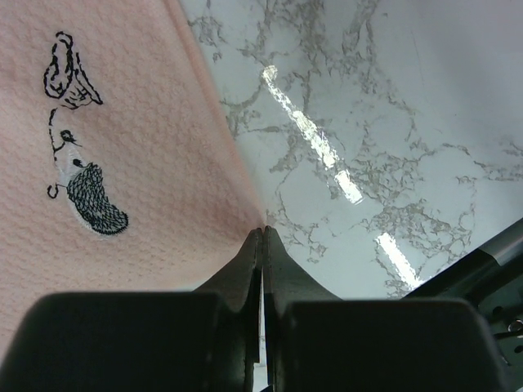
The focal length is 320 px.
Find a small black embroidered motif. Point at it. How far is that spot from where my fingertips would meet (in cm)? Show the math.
Where the fingertips would meet: at (262, 237), depth ≈ 14.9 cm
Small black embroidered motif: at (68, 85), depth ≈ 12.9 cm
Ahead = object depth - fingertip depth = 12.9 - 14.9 = -2.0 cm
Right of the fingertips ≈ -7.9 cm
Down from the fingertips ≈ -6.4 cm
Straight-line distance = sqrt(ahead^2 + right^2 + down^2) = sqrt((-2.0)^2 + (-7.9)^2 + (-6.4)^2) = 10.4 cm
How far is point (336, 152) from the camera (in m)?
0.155
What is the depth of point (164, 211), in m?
0.150
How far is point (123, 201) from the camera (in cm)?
14.7
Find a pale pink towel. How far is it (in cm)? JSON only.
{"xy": [157, 138], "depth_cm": 14.0}
